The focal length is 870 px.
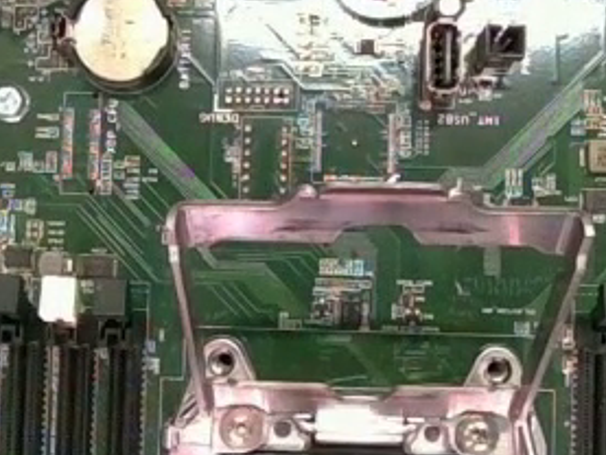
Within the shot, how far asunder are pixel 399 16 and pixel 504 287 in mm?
60

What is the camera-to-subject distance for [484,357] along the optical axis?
0.573 feet

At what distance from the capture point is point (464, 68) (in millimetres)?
180

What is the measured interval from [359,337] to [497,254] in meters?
0.033

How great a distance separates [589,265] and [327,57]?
0.069 metres

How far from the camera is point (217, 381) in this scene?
0.574 ft

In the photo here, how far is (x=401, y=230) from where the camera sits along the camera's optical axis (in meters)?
0.180

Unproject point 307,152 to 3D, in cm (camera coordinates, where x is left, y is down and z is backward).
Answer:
(-0.1, -1.6, -18.0)

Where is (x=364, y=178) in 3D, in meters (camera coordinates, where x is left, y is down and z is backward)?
(-0.013, -0.010, -0.179)

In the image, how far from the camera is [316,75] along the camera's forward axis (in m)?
0.181

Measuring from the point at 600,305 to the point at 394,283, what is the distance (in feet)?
0.135

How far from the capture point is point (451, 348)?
176mm

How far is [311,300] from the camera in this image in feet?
0.583

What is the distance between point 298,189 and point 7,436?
7.7 cm

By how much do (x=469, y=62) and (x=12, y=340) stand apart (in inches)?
4.25

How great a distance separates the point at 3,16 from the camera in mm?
183

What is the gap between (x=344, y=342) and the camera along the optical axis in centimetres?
17.7

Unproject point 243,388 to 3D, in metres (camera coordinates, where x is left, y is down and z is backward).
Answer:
(0.012, 0.032, -0.174)
